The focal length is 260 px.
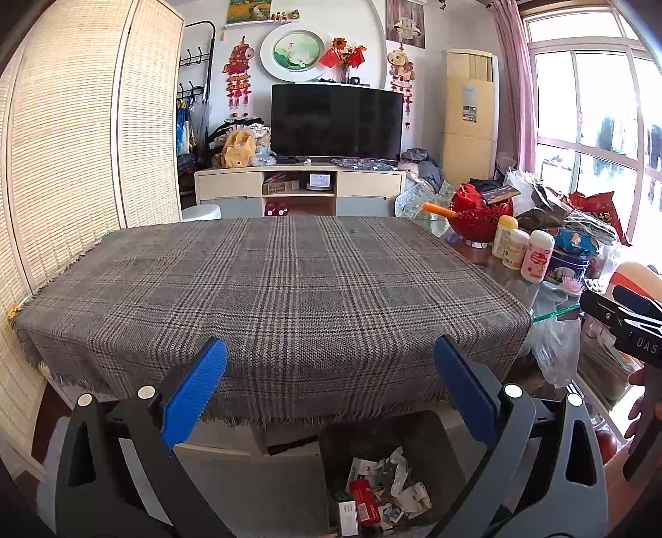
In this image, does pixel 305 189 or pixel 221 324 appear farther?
pixel 305 189

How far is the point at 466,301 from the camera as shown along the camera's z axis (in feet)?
1.17

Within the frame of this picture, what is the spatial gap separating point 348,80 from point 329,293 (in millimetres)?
2175

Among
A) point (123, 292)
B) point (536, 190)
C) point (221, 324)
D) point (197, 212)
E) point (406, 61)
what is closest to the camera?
point (221, 324)

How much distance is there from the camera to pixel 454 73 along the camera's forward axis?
1.47m

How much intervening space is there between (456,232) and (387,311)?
44.9 centimetres

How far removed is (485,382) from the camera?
0.07 m

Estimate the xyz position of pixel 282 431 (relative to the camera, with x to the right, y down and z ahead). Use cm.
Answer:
(-10.6, 35.8, 46.2)

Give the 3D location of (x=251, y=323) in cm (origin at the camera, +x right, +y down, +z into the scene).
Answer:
(-9.8, 6.9, 29.9)

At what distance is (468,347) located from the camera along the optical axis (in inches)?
11.51

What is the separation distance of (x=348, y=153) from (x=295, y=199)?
1.944 ft

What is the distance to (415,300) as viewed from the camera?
0.36 meters

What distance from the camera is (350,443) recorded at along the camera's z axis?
1.238 ft

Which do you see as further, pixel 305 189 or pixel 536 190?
pixel 305 189

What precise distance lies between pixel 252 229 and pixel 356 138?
5.392 feet

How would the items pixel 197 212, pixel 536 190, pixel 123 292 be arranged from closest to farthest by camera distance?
1. pixel 123 292
2. pixel 536 190
3. pixel 197 212

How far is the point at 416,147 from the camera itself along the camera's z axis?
2.10 meters

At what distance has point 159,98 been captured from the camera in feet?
2.62

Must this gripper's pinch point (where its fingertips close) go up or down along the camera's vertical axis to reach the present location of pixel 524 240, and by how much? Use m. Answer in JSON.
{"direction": "up", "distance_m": 0.092}

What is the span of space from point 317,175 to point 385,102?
927 mm

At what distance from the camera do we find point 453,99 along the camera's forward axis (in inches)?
62.60

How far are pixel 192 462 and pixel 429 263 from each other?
0.69 metres

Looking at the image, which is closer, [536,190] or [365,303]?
[365,303]

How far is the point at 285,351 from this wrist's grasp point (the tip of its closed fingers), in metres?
0.15

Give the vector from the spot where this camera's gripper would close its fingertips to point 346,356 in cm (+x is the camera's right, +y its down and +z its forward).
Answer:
(1.6, 6.3, 13.4)

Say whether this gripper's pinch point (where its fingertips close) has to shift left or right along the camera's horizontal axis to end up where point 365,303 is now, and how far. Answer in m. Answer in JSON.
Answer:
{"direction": "right", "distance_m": 0.047}

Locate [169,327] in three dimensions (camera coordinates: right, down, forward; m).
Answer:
(-0.208, 0.078, 0.274)
